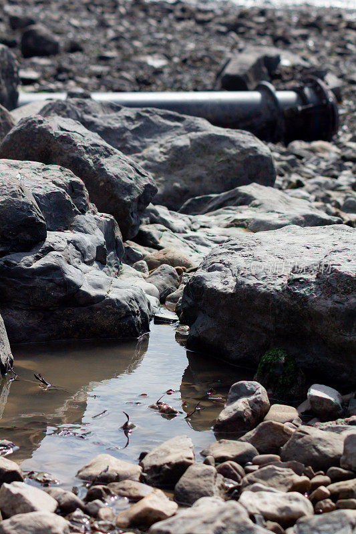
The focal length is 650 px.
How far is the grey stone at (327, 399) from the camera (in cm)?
334.0
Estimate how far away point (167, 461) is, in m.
2.762
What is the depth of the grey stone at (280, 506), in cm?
242.0
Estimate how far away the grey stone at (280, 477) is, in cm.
264.1
